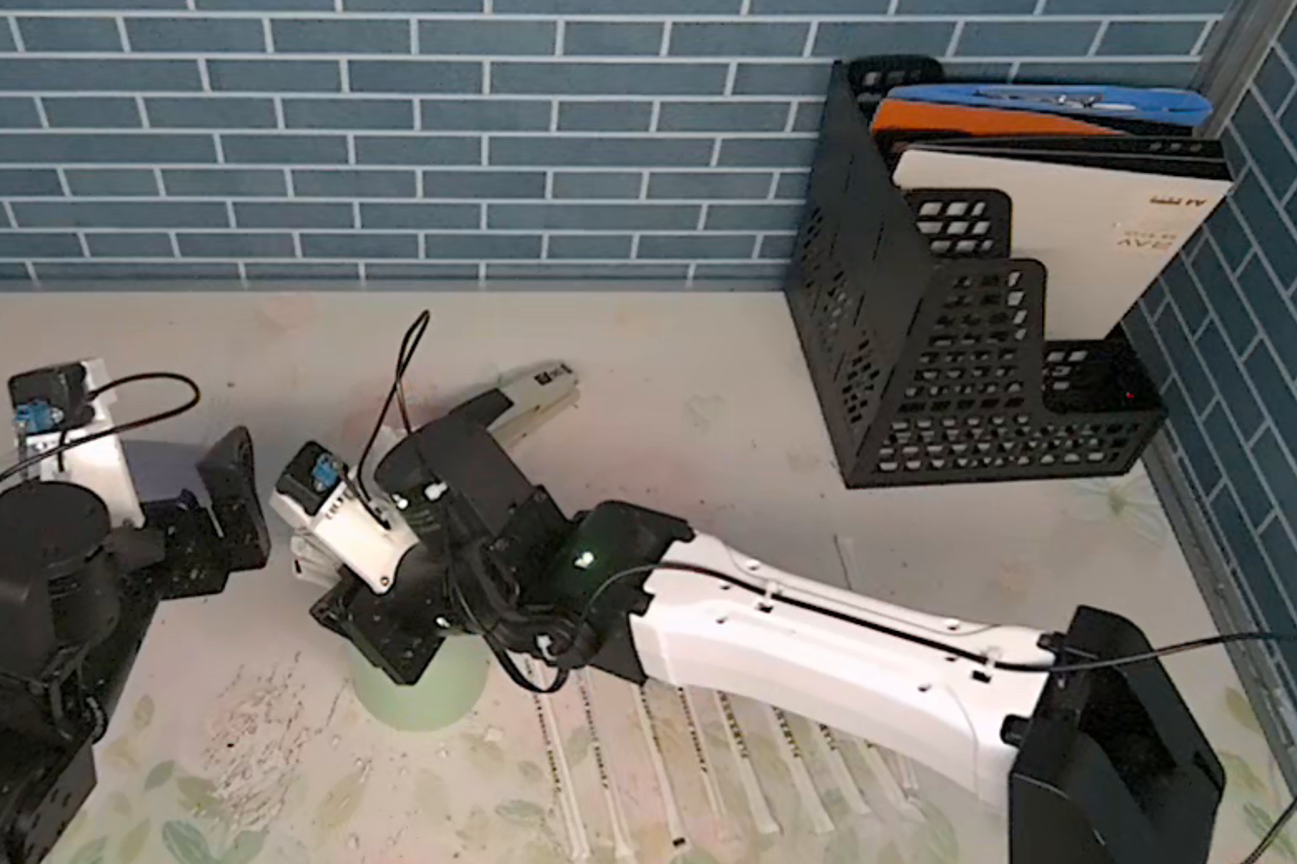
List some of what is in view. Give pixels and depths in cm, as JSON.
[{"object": "blue folder", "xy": [1111, 105], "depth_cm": 96.5}, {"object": "black mesh file holder", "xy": [926, 352], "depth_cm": 94.1}]
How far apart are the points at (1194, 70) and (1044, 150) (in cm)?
27.2
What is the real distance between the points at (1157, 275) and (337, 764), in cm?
76.2
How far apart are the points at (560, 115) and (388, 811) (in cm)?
61.7
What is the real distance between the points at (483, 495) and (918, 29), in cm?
67.3
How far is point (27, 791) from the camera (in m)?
0.515
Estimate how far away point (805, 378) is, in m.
1.169
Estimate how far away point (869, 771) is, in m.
0.920
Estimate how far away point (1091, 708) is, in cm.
53.0
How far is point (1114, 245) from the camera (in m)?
0.966
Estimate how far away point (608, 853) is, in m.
0.878
